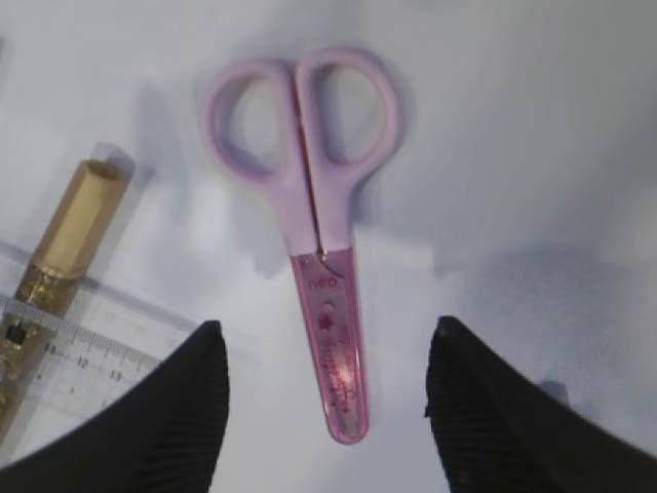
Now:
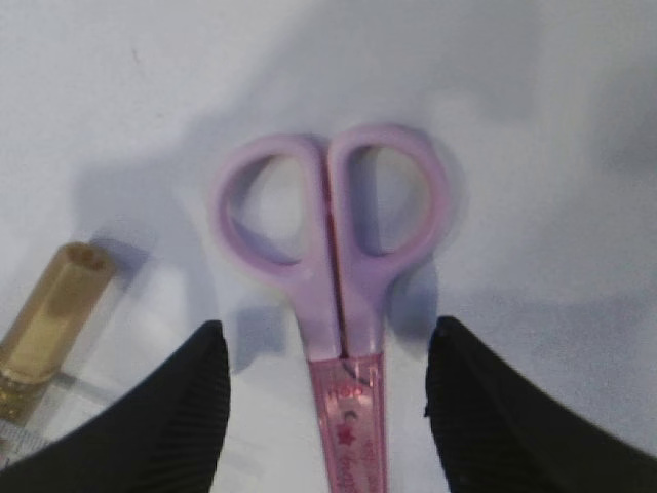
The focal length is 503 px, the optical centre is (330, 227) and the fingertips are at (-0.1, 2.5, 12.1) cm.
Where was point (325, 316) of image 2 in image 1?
[301, 217]
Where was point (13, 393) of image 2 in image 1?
[49, 288]
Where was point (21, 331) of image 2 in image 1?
[54, 232]
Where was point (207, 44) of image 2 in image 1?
out of view
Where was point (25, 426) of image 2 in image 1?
[61, 316]
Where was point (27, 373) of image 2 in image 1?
[60, 269]
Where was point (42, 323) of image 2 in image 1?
[70, 227]
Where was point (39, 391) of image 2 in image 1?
[71, 288]
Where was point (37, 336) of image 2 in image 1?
[66, 238]
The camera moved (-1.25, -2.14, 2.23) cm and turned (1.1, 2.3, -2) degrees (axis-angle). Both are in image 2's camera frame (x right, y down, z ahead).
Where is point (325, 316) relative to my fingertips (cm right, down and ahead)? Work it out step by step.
In image 1: (301, 217)
Lens distortion: small
Without the rotation = (301, 217) rotated by (-1.1, -2.3, 2) degrees = (281, 225)
Disparity in y = 225 - 316 = -91 px
Pixels from centre = 225 - 227 = -2 px
Depth = (focal length · move down - pixels from centre · move ahead) / disparity = (503 · (-2.14) - (-2) · 2.23) / (-91) = (-1076.42 - (-4.46)) / (-91) = -1071.96 / (-91) = 11.8 cm
Right of the camera = (x - centre x) · depth / focal length = (325 - 330) · 11.8 / 503 = -0.1 cm
Down from the camera = (y - centre y) · depth / focal length = (316 - 227) · 11.8 / 503 = 2.1 cm
Offset = (right, down, depth) - fingertips = (-0.1, 2.1, 11.8) - (-0.1, 2.5, 12.1) = (0.0, -0.4, -0.3) cm
Between the fingers? yes
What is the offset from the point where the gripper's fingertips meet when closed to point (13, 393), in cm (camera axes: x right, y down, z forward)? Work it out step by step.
In image 1: (49, 288)
Lens distortion: small
Without the rotation = (49, 288) rotated by (-1.1, -2.3, 2) degrees = (19, 289)
Disparity in y = 289 - 393 = -104 px
Pixels from centre = 289 - 227 = 62 px
Depth = (focal length · move down - pixels from centre · move ahead) / disparity = (503 · (-2.14) - 62 · 2.23) / (-104) = (-1076.42 - 138.26) / (-104) = -1214.68 / (-104) = 11.7 cm
Right of the camera = (x - centre x) · depth / focal length = (13 - 330) · 11.7 / 503 = -7.4 cm
Down from the camera = (y - centre y) · depth / focal length = (393 - 227) · 11.7 / 503 = 3.9 cm
Offset = (right, down, depth) - fingertips = (-7.4, 3.9, 11.7) - (-0.1, 2.5, 12.1) = (-7.3, 1.4, -0.4) cm
Between the fingers? no
